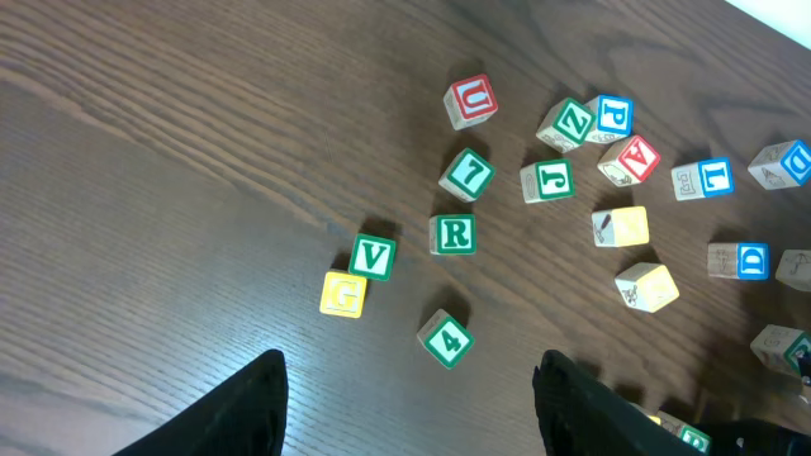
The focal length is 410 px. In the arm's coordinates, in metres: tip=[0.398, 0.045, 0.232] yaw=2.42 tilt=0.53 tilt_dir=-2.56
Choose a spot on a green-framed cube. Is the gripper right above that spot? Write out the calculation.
Green-framed cube: pixel (375, 248)
Where the gripper would land: (362, 289)
Offset right in the image ≈ 0.010 m
Offset up in the image ≈ 0.030 m
Image right, in the arm's axes = (cos(yaw), sin(yaw)) = (cos(2.42), sin(2.42)) = (-0.751, 0.661)
Image up, in the arm's axes = (-sin(yaw), cos(yaw)) = (-0.661, -0.751)
Move = offset right · image right + offset up · image up = 0.010 · (-0.751, 0.661) + 0.030 · (-0.661, -0.751) = (-0.027, -0.016) m
Target = tip + move = (0.398, 0.045) + (-0.027, -0.016) = (0.371, 0.029) m
Distance to move = √((-0.027)² + (-0.016)²) = 0.031 m
Lined up (within 0.02 m)? 0.031 ≥ 0.02, so no
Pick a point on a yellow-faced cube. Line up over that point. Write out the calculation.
Yellow-faced cube: pixel (342, 295)
Where the gripper would land: (362, 289)
Offset right in the image ≈ -0.014 m
Offset up in the image ≈ -0.004 m
Image right, in the arm's axes = (cos(yaw), sin(yaw)) = (cos(2.42), sin(2.42)) = (-0.751, 0.661)
Image up, in the arm's axes = (-sin(yaw), cos(yaw)) = (-0.661, -0.751)
Move = offset right · image right + offset up · image up = -0.014 · (-0.751, 0.661) + (-0.004) · (-0.661, -0.751) = (0.013, -0.006) m
Target = tip + move = (0.398, 0.045) + (0.013, -0.006) = (0.411, 0.039) m
Distance to move = √(0.013² + (-0.006)²) = 0.014 m
Lined up before moving (within 0.02 m)? 0.014 < 0.02, so yes
